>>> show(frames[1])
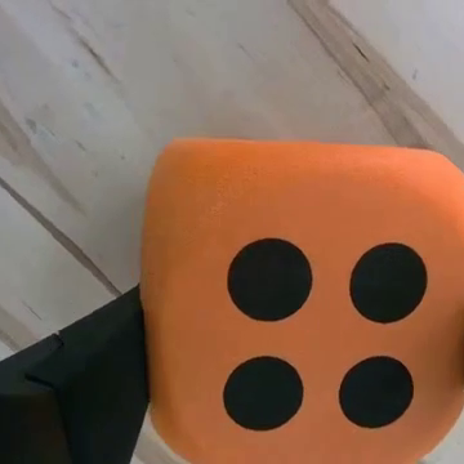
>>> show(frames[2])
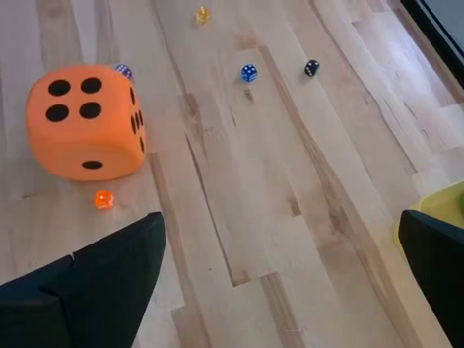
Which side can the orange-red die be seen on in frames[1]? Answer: Right
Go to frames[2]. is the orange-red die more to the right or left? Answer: Left
